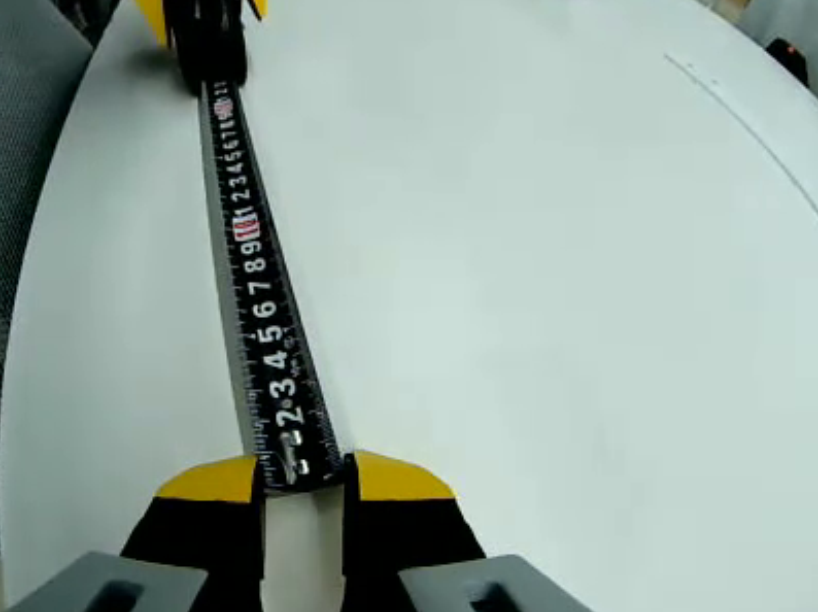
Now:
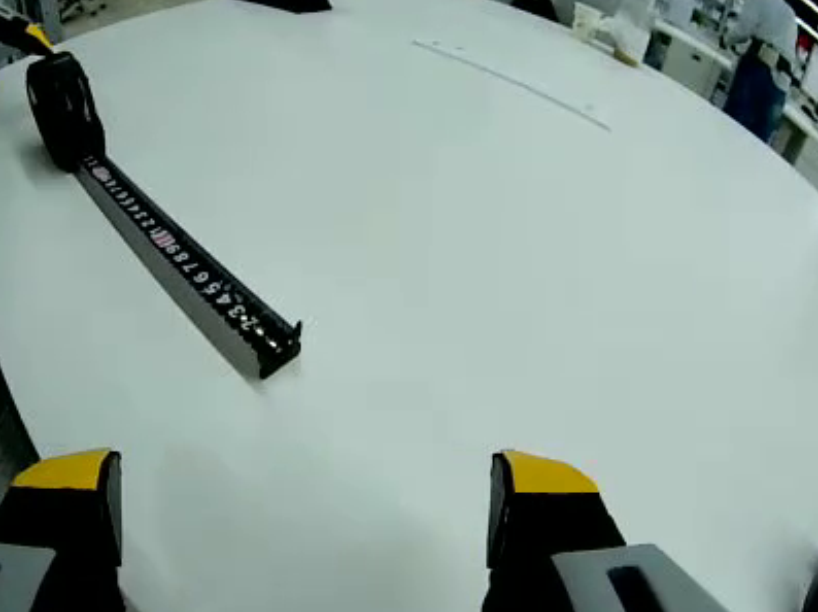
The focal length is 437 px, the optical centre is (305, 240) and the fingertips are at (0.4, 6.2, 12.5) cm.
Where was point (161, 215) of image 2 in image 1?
[260, 189]
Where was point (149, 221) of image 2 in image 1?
[243, 193]
